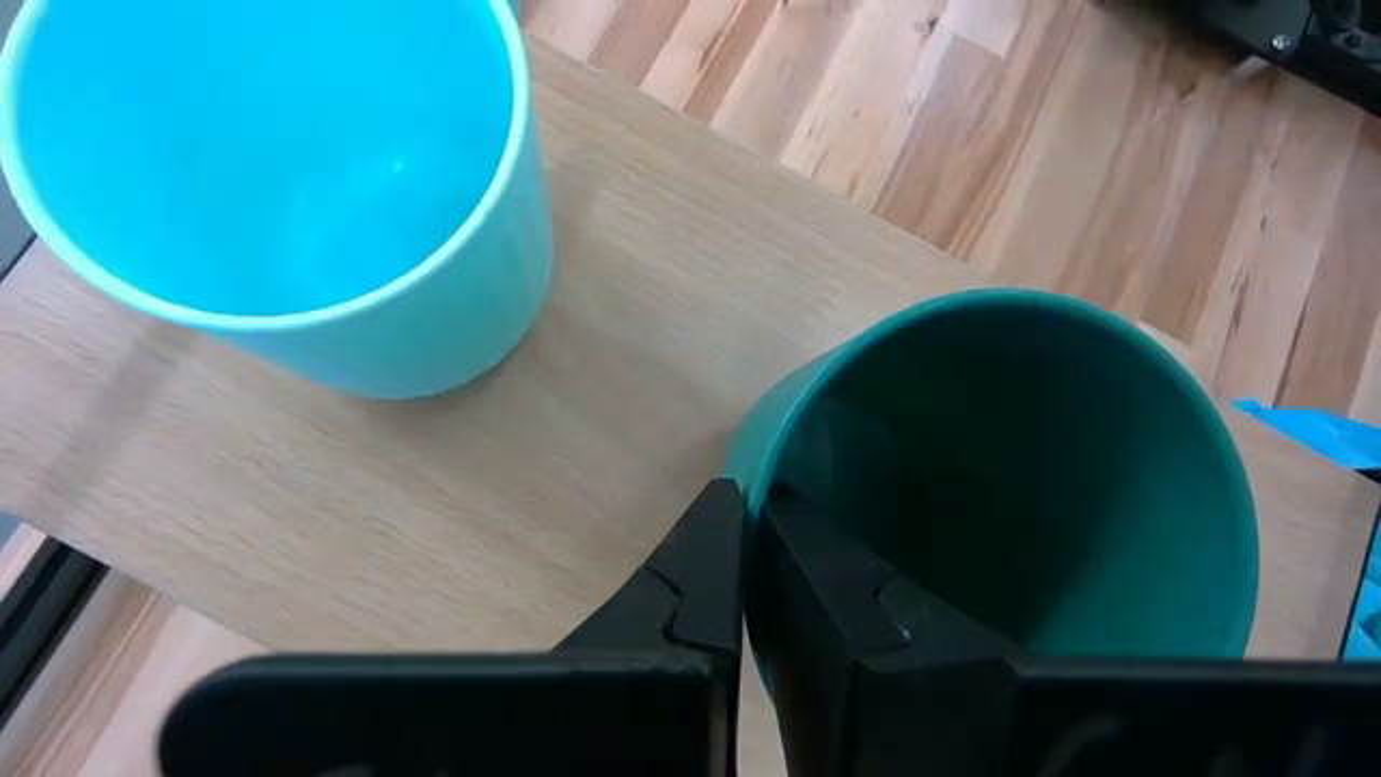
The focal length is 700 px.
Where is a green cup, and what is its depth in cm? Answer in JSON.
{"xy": [1000, 434], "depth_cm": 14.4}
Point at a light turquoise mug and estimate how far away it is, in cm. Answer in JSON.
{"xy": [270, 158], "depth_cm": 17.9}
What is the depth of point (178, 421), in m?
0.192
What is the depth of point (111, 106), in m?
0.131
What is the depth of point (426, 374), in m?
0.163
